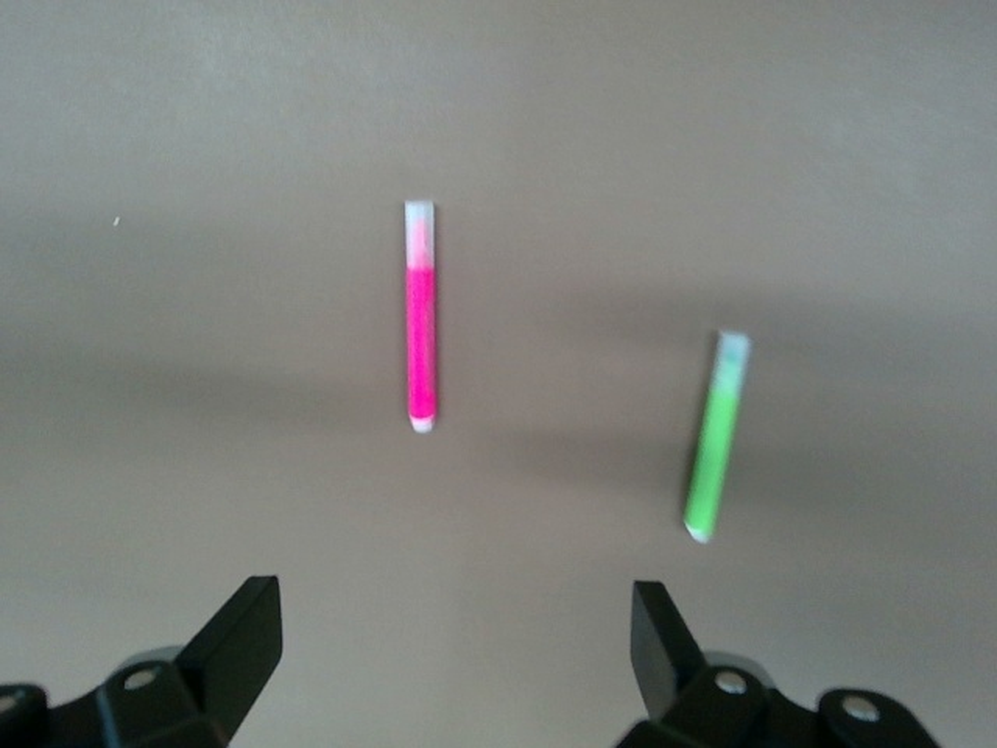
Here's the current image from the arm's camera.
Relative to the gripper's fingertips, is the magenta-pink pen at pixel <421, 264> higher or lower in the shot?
higher
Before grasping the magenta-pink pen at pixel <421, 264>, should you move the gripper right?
no
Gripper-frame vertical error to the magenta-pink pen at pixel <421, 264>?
up by 10.2cm
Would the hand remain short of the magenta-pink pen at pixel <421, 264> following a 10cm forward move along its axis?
yes
